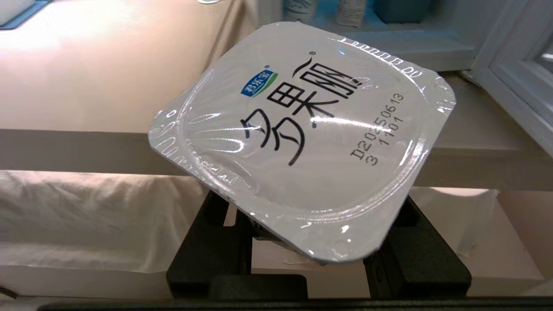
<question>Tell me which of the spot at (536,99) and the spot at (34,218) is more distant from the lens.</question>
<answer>The spot at (34,218).</answer>
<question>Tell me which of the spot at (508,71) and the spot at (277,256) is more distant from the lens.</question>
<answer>The spot at (277,256).</answer>
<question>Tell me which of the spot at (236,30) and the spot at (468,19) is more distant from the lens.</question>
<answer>The spot at (236,30).</answer>
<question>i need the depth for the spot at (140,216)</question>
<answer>713 mm.</answer>
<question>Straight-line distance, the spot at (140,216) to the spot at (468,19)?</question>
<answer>793 mm.</answer>
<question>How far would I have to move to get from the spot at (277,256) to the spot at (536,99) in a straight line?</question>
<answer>637 mm.</answer>
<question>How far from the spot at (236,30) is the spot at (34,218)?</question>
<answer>730 mm.</answer>
